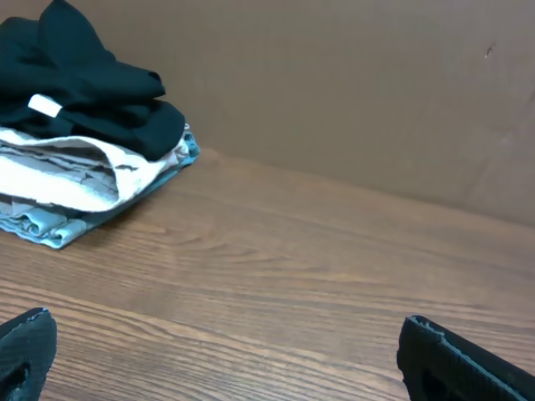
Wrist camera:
> How deep is the cloth at <51, 226> relative to the fingertips, in the gripper's pointing direction? Answer in millimetres.
roughly 223 millimeters
> What's the left-right and up-down distance between where the gripper is pointing and the black garment at <44, 56>? Answer in millimetres.
left by 192 millimeters; up by 43 millimeters
> Along the direction of approach, how far does the black garment at <44, 56> lie ahead of the tips? Answer in millimetres.
roughly 330 millimeters
> left or right to line up w/ the cloth at <51, 226>?
left
